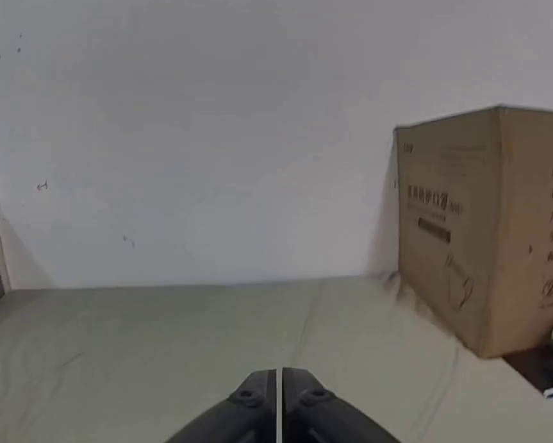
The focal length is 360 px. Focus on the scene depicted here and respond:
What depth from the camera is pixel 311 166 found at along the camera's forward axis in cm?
117.0

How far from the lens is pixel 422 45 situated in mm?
1101

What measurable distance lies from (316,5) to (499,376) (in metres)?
1.171

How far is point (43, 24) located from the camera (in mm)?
1060

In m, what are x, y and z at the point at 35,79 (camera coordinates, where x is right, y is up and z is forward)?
(-0.894, 0.530, 1.095)

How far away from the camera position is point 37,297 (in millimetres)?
1119

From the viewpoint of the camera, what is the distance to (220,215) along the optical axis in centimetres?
119.1

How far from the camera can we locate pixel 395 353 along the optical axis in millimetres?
691

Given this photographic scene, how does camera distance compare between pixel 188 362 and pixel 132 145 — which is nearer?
pixel 188 362

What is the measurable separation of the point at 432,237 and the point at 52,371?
38.26 inches

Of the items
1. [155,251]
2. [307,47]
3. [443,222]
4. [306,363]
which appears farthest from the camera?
[155,251]

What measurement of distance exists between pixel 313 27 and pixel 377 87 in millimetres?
291

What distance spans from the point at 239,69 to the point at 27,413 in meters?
1.092

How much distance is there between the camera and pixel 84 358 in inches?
28.16

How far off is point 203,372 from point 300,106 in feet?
2.773

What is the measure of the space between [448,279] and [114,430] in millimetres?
771

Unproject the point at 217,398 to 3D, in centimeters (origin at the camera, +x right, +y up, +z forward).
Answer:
(-10.3, -30.9, 58.3)

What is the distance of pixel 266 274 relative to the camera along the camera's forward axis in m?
1.226

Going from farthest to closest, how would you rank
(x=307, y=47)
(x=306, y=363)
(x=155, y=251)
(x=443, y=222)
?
(x=155, y=251) → (x=307, y=47) → (x=443, y=222) → (x=306, y=363)

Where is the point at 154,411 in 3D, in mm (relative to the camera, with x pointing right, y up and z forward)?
(-208, -324, 546)

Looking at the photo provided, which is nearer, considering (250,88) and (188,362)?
(188,362)

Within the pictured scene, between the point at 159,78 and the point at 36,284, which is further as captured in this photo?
the point at 36,284

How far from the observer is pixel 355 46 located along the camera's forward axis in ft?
3.617
